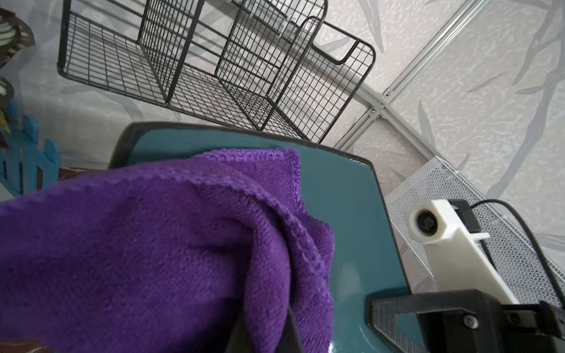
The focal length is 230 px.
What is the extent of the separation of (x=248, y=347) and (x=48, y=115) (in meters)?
0.505

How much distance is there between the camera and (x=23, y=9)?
0.270 meters

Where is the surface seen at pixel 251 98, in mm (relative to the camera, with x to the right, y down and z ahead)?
(-60, -138, 434)

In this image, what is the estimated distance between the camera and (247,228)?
0.275 ft

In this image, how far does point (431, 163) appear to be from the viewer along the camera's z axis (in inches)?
23.92

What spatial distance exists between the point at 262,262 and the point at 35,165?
368 mm

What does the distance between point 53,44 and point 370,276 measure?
47.7 centimetres

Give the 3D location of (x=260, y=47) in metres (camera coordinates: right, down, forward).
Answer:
(-0.043, -0.223, 0.428)

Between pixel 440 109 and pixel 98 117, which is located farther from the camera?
pixel 440 109

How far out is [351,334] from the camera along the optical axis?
5.19 inches

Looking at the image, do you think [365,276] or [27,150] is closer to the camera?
[365,276]

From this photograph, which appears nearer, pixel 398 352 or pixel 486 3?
pixel 398 352

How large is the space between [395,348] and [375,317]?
18 millimetres

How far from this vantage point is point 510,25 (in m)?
0.594

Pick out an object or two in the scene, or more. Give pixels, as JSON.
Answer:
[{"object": "cloth", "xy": [150, 242]}]

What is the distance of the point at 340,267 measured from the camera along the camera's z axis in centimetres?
14.0

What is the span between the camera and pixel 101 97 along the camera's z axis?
1.252 feet

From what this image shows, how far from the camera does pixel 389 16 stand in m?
0.559
